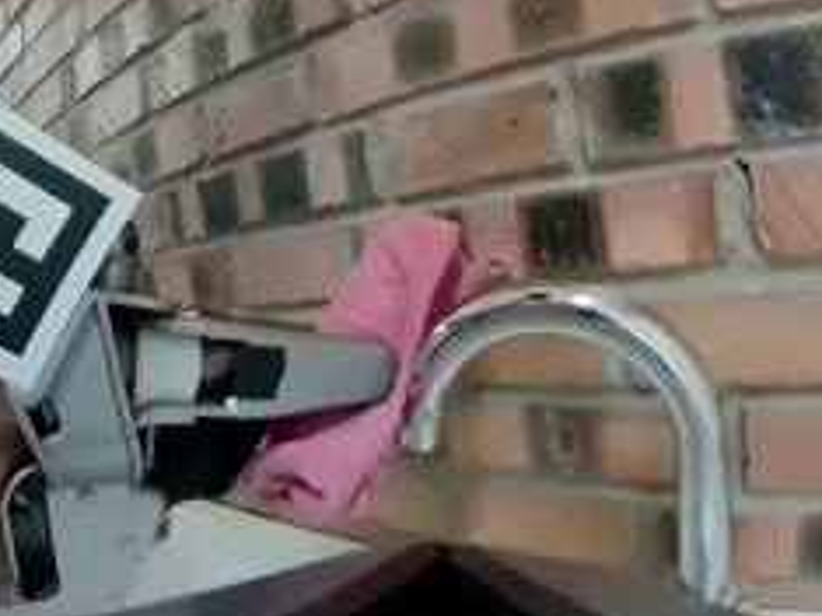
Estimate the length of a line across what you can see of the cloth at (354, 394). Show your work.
True size ≈ 14.0 cm
Edges: (292, 512), (449, 219)
Apparent size = √((449 - 292)² + (512 - 219)²) = 332 px
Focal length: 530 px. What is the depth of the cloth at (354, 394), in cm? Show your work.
Depth = focal length · true size / apparent size = 530 · 14.0 / 332 = 22.3 cm
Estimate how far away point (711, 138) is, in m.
0.234
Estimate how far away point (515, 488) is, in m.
0.329
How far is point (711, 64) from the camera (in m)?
0.226
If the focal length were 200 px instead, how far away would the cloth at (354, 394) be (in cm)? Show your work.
Depth = focal length · true size / apparent size = 200 · 14.0 / 332 = 8.4 cm
